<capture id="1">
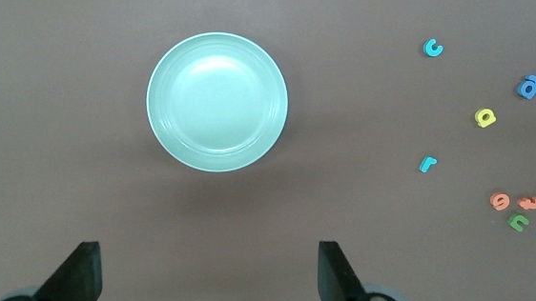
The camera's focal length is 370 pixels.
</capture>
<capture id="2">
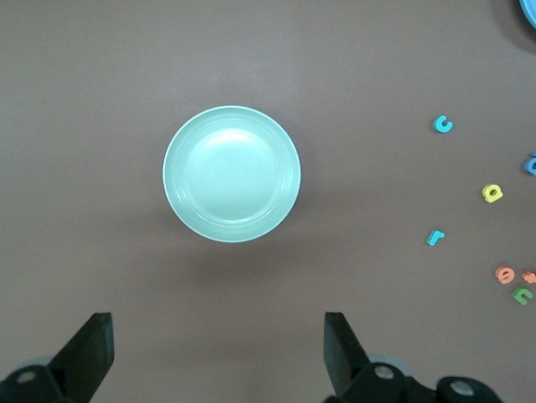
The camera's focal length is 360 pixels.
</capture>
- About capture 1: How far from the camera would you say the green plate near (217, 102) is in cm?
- ~53.5 cm
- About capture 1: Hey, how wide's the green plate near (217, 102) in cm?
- ~19.8 cm
